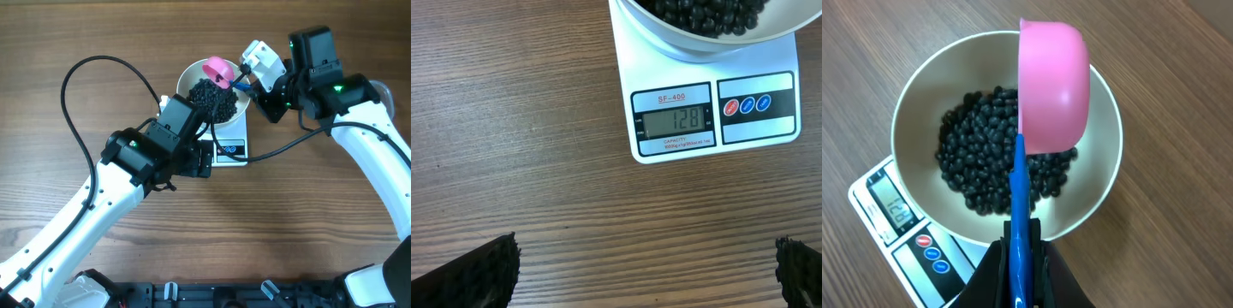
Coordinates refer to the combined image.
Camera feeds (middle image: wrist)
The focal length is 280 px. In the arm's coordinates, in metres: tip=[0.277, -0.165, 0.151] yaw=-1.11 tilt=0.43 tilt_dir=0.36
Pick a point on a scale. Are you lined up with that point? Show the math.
Scale: pixel (755, 128)
Where the gripper would land: (644, 186)
Gap right in the picture ≈ 0.096 m
Gap up in the picture ≈ 0.053 m
Picture right, in the arm's axes = (cos(yaw), sin(yaw)) = (cos(-1.11), sin(-1.11)) = (0.445, -0.896)
Picture up, in the arm's axes = (-sin(yaw), cos(yaw)) = (0.896, 0.445)
Move = gap right × picture right + gap up × picture up = 0.096 × (0.445, -0.896) + 0.053 × (0.896, 0.445) = (0.090, -0.062) m
New position = tip + move = (0.277, -0.165) + (0.090, -0.062) = (0.367, -0.227) m
Length of the move = √(0.090² + (-0.062)²) = 0.109 m
Lined up (within 0.02 m)? 0.109 ≥ 0.02, so no
